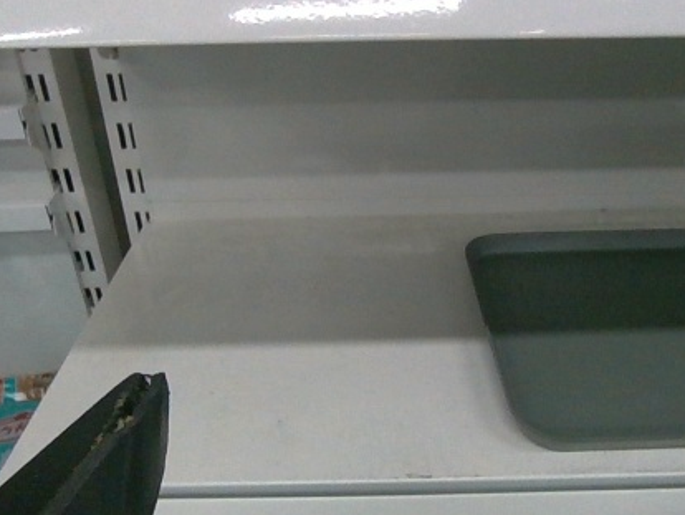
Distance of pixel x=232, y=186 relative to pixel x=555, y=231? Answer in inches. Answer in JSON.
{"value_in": 12.6}
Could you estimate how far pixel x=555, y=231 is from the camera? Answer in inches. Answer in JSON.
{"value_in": 25.3}
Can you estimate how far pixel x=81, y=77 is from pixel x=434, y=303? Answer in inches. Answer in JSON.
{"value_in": 15.3}
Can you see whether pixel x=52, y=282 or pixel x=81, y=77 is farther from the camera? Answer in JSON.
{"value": "pixel x=52, y=282"}
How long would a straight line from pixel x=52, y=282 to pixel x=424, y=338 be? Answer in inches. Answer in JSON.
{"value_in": 17.0}
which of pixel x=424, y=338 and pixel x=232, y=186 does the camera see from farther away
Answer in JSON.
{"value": "pixel x=232, y=186"}
